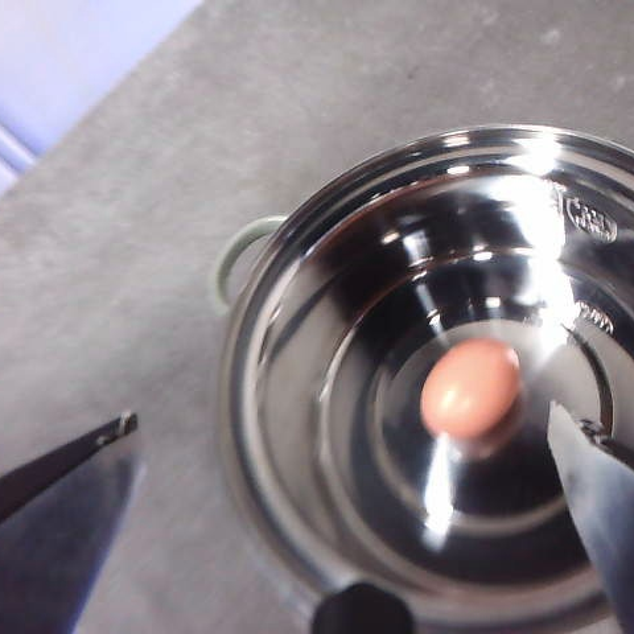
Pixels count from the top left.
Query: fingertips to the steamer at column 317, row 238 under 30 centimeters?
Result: yes
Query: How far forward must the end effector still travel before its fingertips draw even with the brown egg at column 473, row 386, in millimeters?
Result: 149 millimeters
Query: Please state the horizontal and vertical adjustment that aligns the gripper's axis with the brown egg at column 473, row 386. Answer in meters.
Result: right by 0.061 meters, then down by 0.068 meters
